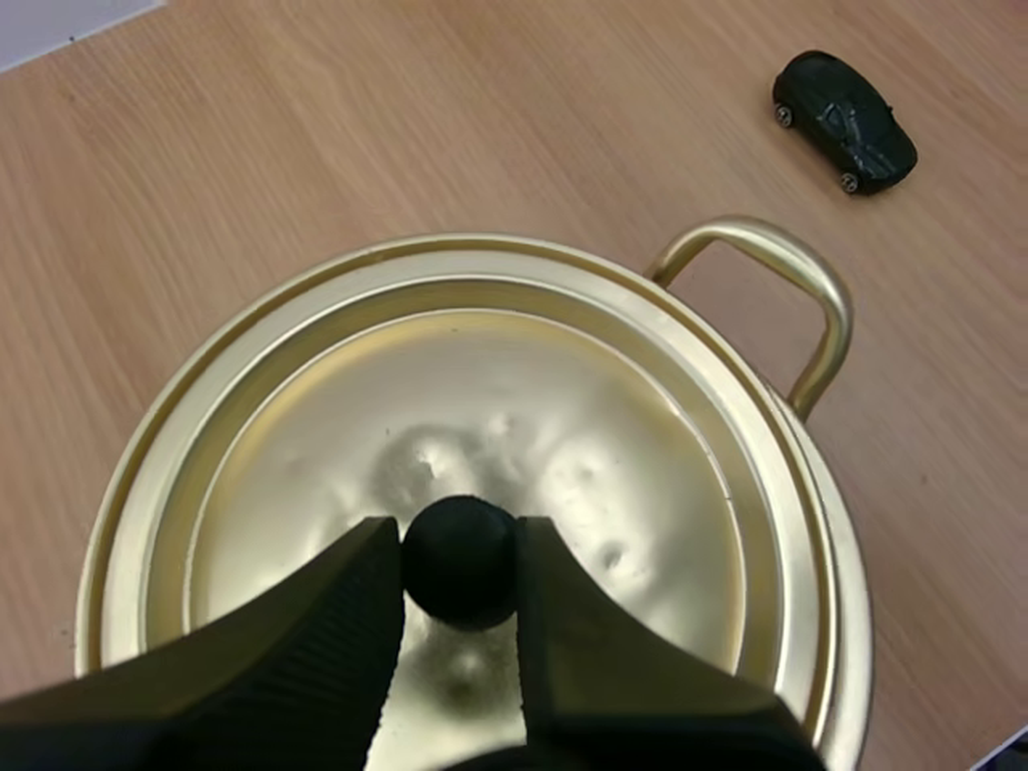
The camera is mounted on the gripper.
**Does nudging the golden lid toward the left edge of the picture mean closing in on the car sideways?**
No

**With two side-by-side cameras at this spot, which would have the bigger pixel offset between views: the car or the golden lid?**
The golden lid

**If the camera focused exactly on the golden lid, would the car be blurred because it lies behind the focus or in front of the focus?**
Behind the focus

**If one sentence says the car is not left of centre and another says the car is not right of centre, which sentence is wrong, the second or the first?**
The second

